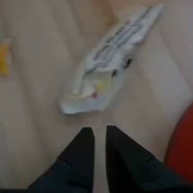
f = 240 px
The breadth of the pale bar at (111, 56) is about 2.2 cm.
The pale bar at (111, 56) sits 12.9 cm from the camera.
